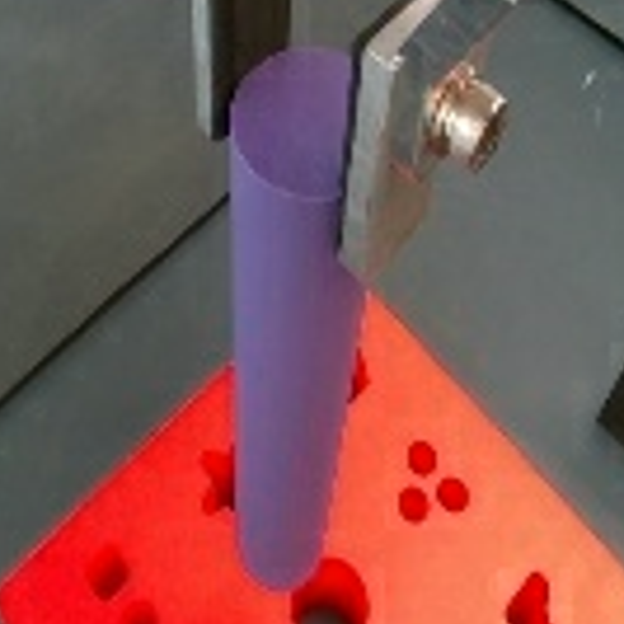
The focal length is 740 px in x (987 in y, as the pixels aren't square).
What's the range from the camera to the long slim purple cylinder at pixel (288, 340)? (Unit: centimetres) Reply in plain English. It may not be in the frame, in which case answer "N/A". It's 17.2 centimeters away.
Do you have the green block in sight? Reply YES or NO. NO
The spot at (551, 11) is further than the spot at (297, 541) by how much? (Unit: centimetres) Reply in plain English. Roughly 37.7 centimeters.
